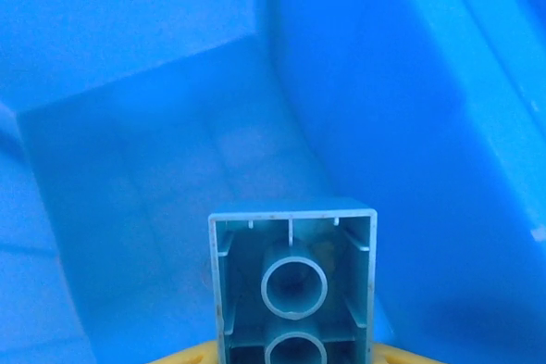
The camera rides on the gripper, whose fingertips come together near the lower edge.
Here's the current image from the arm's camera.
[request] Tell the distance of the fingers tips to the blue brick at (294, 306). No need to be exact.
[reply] Estimated at 0.02 metres.
